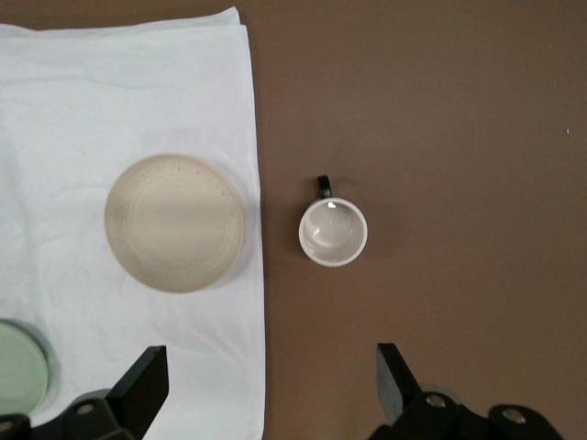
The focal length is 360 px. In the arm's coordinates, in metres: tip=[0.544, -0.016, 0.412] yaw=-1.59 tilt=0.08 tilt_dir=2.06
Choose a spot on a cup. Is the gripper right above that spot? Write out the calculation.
Cup: at (333, 225)
Where the gripper would land: (301, 225)
Error right in the picture ≈ 0.048 m
Error up in the picture ≈ -0.009 m
Picture right, in the arm's axes = (cos(yaw), sin(yaw)) = (cos(-1.59), sin(-1.59)) = (-0.019, -1.000)
Picture up, in the arm's axes = (-sin(yaw), cos(yaw)) = (1.000, -0.019)
Move = error right × picture right + error up × picture up = 0.048 × (-0.019, -1.000) + (-0.009) × (1.000, -0.019) = (-0.010, -0.048) m
Goal = tip + move = (0.544, -0.016) + (-0.010, -0.048) = (0.534, -0.064) m
Length of the move = √((-0.010)² + (-0.048)²) = 0.049 m
Lined up (within 0.02 m)? 0.049 ≥ 0.02, so no
